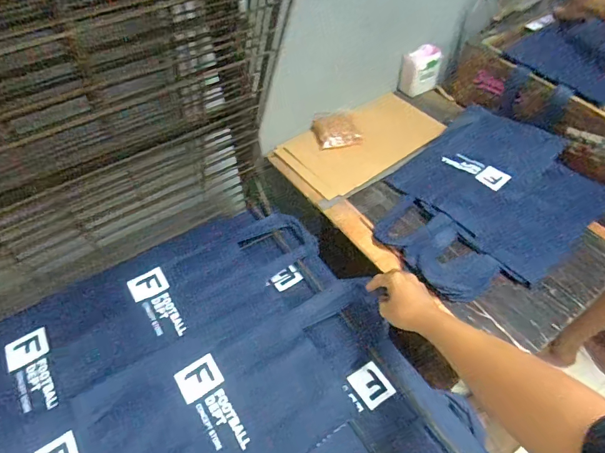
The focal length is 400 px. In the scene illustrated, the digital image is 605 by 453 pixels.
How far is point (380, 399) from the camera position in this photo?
60.7cm

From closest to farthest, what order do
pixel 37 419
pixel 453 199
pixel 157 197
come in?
1. pixel 37 419
2. pixel 157 197
3. pixel 453 199

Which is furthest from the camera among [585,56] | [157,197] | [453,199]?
[585,56]

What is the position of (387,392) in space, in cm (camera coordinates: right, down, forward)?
(13.0, 25.4, 61.3)

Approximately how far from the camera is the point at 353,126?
3.338 ft

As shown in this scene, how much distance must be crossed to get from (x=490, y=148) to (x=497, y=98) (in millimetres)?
143

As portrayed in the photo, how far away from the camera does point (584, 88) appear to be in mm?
1181

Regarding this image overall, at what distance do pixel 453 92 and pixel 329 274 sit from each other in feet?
2.167

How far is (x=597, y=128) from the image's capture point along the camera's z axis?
846 mm

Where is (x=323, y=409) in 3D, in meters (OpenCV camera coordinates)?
(0.031, 0.271, 0.596)

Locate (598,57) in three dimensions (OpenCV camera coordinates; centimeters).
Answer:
(77.8, -44.7, 106.4)

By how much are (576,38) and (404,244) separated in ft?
2.686

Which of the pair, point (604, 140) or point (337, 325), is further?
point (604, 140)

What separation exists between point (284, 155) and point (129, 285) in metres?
0.465

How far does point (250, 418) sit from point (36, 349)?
37.1 cm

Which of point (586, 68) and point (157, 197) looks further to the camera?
point (586, 68)

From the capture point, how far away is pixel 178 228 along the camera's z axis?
81.4cm

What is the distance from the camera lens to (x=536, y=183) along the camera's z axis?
33.63 inches

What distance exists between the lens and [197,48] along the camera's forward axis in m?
0.643

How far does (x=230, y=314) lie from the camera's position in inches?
27.45

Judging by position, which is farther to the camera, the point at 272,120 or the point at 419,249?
the point at 272,120

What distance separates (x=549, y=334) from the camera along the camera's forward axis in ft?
2.317

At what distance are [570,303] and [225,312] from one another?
62.0 centimetres
